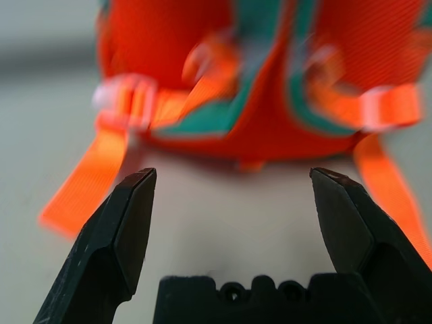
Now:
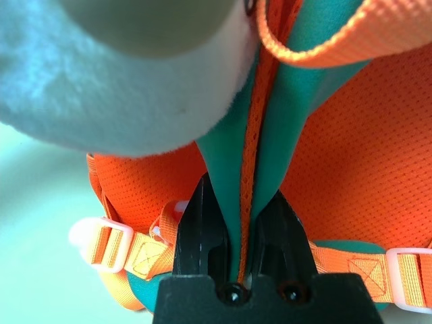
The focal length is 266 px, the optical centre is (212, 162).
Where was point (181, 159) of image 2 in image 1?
out of view
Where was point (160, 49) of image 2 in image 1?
out of view
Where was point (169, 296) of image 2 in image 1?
on the gripper
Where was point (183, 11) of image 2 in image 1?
out of view
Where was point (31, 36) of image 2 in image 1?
out of view
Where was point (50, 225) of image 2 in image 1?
out of view
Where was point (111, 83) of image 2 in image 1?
out of view
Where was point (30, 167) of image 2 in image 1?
out of view
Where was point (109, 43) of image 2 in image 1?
out of view
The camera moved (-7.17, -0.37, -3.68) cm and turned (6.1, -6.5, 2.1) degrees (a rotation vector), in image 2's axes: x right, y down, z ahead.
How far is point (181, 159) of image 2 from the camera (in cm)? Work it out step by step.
Match in image 1: out of view, so can't triangulate
Depth by eye ≈ 13.3 cm
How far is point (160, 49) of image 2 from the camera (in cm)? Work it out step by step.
Match in image 1: out of view, so can't triangulate
Depth by eye ≈ 4.6 cm
